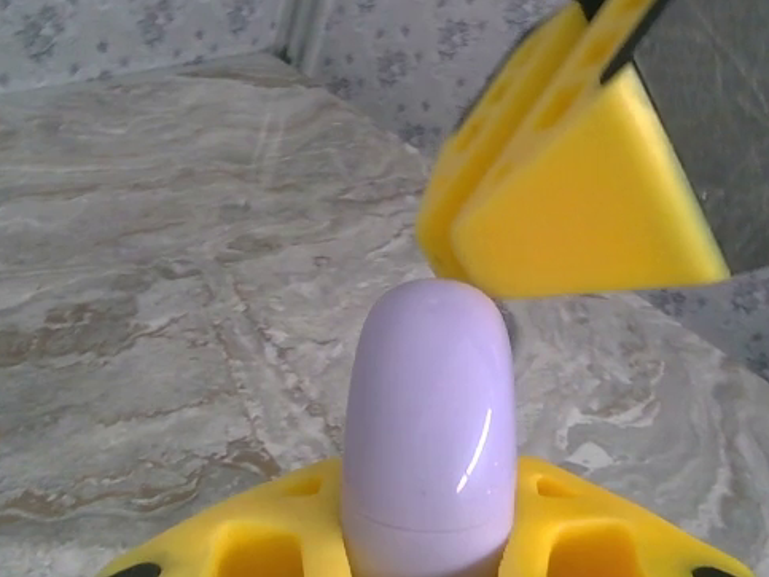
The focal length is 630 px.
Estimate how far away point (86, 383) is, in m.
0.33
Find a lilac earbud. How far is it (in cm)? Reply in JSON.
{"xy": [429, 464], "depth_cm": 6.4}
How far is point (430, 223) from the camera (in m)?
0.12
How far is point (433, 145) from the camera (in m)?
0.75
